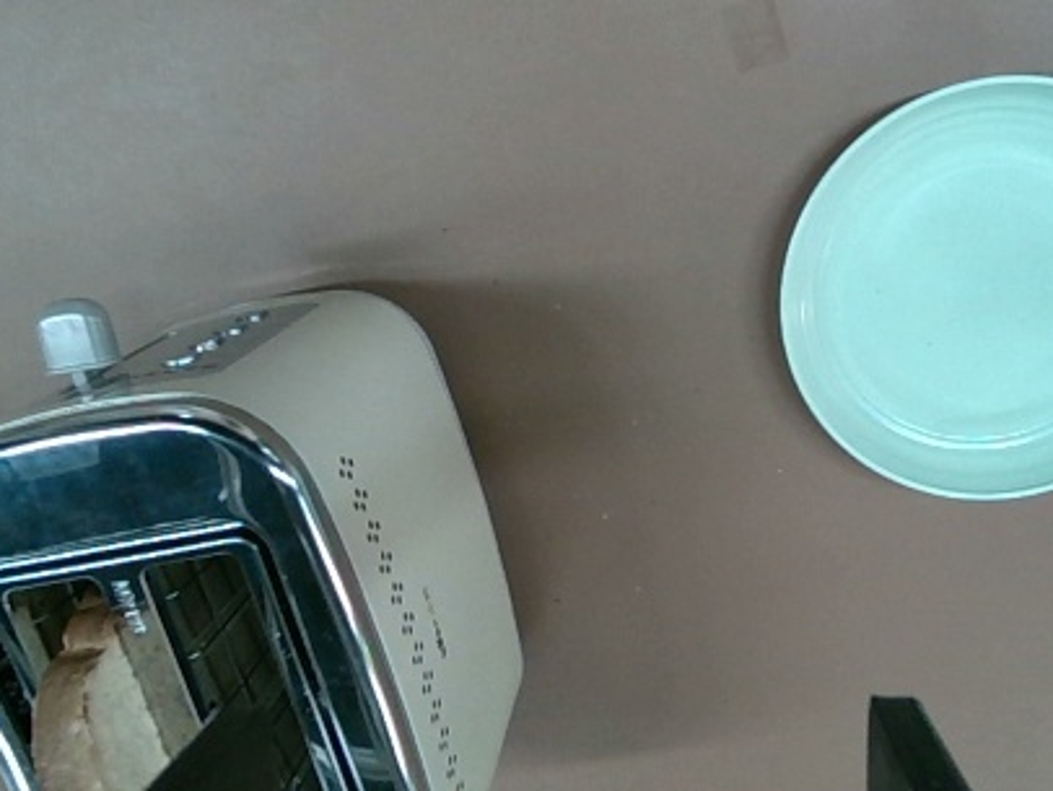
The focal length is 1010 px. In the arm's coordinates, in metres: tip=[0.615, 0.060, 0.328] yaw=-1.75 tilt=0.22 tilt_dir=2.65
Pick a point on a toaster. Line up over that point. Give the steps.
Toaster: at (250, 488)
Spot straight below the gripper: (666, 267)
Offset right in the picture ~ -0.128 m
Offset up in the picture ~ -0.031 m
Picture right, in the arm's axes = (cos(yaw), sin(yaw)) = (cos(-1.75), sin(-1.75)) = (-0.178, -0.984)
Picture up, in the arm's axes = (-sin(yaw), cos(yaw)) = (0.984, -0.178)
Move = offset right * picture right + offset up * picture up = -0.128 * (-0.178, -0.984) + (-0.031) * (0.984, -0.178) = (-0.008, 0.131) m
Target = tip + move = (0.615, 0.060) + (-0.008, 0.131) = (0.607, 0.191) m
Distance to move = sqrt((-0.008)**2 + 0.131**2) = 0.131 m
Lined up before the move (within 0.02 m)? 0.131 >= 0.02, so no
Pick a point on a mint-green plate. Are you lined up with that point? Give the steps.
Mint-green plate: at (1005, 273)
Spot straight below the gripper: (666, 267)
Offset right in the picture ~ 0.160 m
Offset up in the picture ~ -0.002 m
Picture right, in the arm's axes = (cos(yaw), sin(yaw)) = (cos(-1.75), sin(-1.75)) = (-0.178, -0.984)
Picture up, in the arm's axes = (-sin(yaw), cos(yaw)) = (0.984, -0.178)
Move = offset right * picture right + offset up * picture up = 0.160 * (-0.178, -0.984) + (-0.002) * (0.984, -0.178) = (-0.030, -0.157) m
Target = tip + move = (0.615, 0.060) + (-0.030, -0.157) = (0.585, -0.097) m
Distance to move = sqrt((-0.030)**2 + (-0.157)**2) = 0.160 m
Lined up (within 0.02 m)? 0.160 >= 0.02, so no
